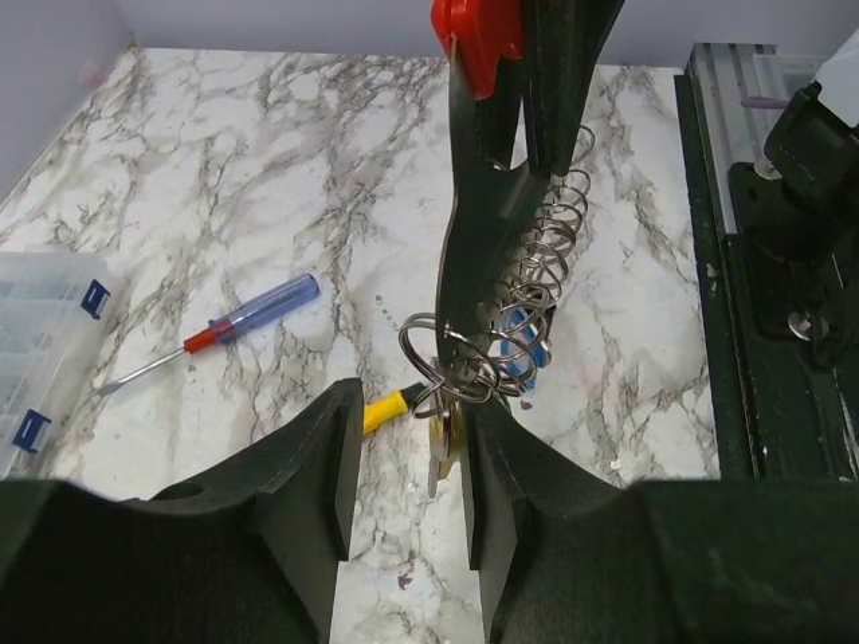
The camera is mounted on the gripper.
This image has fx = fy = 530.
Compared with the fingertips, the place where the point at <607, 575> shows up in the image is lower.
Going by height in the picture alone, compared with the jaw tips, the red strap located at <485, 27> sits higher.
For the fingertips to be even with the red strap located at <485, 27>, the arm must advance 1.0 cm.
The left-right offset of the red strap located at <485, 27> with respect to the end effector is 1.5 cm right.
